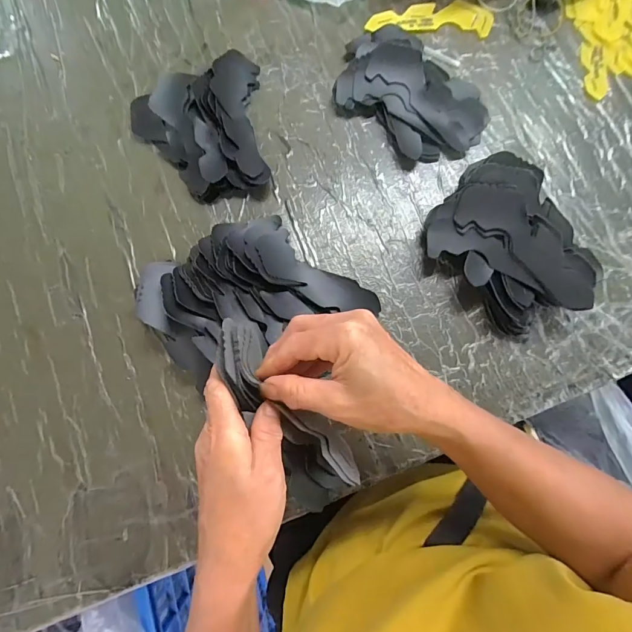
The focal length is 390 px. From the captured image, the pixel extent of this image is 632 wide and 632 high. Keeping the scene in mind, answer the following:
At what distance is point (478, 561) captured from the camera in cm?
27.9

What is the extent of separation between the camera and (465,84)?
42.5 cm

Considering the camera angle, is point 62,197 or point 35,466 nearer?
point 35,466

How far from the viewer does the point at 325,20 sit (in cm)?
46.8

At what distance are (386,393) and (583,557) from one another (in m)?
0.196

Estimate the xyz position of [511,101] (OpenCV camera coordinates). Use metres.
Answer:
(0.222, -0.244, 0.438)

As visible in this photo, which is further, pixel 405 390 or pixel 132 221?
pixel 132 221

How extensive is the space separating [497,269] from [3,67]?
24.19 inches

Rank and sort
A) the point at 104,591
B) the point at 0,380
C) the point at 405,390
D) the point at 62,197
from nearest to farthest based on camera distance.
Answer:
1. the point at 405,390
2. the point at 104,591
3. the point at 0,380
4. the point at 62,197

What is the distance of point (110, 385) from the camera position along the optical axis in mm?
389

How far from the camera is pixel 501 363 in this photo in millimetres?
379

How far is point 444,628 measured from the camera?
22.4cm

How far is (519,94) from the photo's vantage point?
440mm

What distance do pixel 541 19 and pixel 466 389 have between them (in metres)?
0.442

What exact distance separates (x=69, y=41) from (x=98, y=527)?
1.814 feet

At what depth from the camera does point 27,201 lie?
430 millimetres

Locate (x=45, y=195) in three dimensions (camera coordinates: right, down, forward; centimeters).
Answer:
(-30.5, -13.5, 43.3)

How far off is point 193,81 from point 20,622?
0.550 m

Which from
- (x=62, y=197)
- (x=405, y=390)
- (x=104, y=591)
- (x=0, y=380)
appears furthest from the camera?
(x=62, y=197)

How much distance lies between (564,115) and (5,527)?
71.0cm

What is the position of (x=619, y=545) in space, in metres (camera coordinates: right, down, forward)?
(0.205, 0.156, 0.261)

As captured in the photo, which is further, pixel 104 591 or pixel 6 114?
pixel 6 114

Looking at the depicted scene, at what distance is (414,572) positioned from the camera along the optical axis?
0.290m
